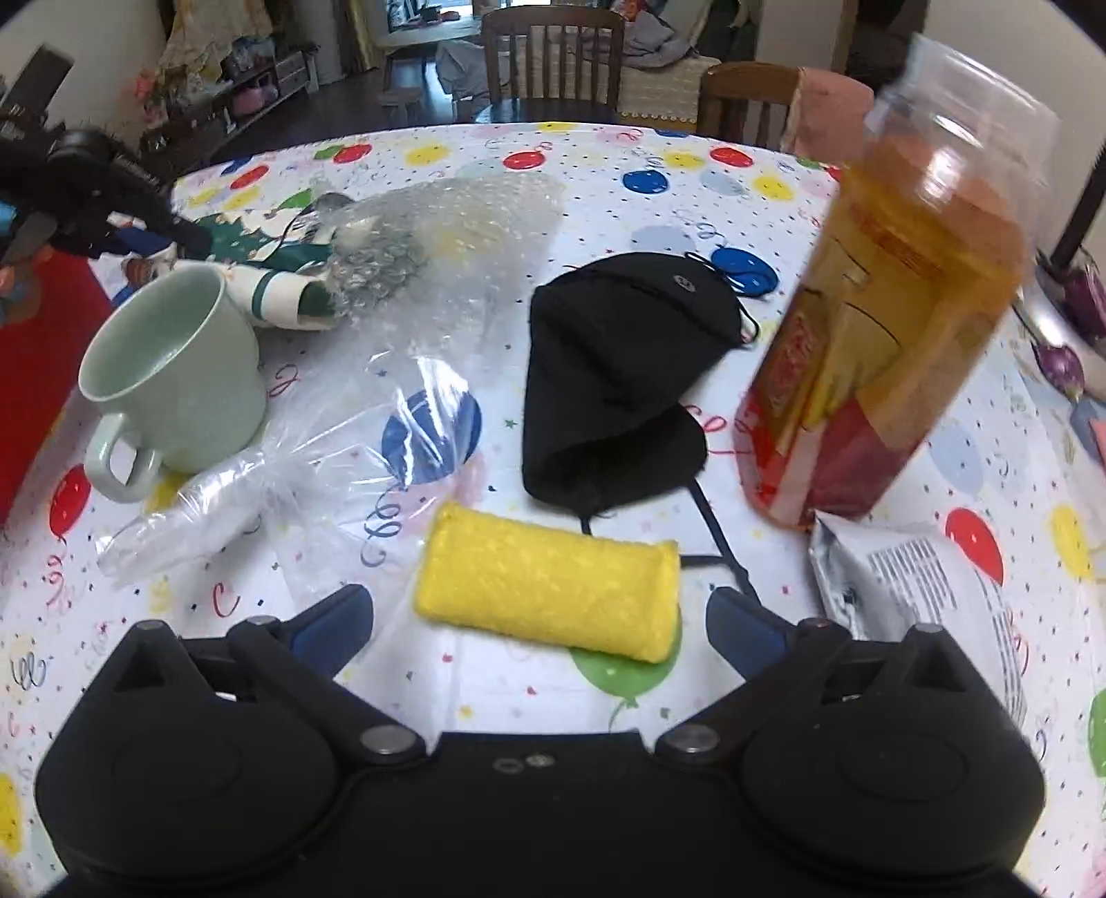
Q: Please, the length of the yellow sponge, in millimetres? Reply in plain English.
A: That's around 88mm.
Q: width check, the yellow sponge vs 50mm: is it wider
Write 1 for yes and 0 for no.
A: 0
Q: What's the distance from my viewpoint to the yellow sponge, in millimetres? Reply in plain English.
A: Looks like 165mm.
